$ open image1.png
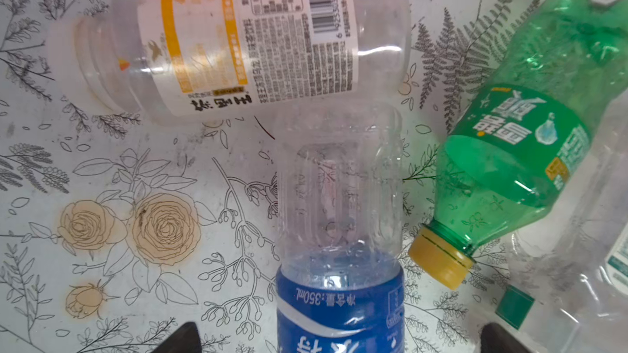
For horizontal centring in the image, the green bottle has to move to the left.
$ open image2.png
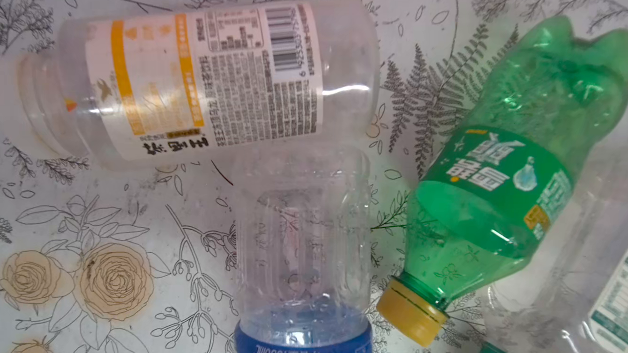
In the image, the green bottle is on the right.
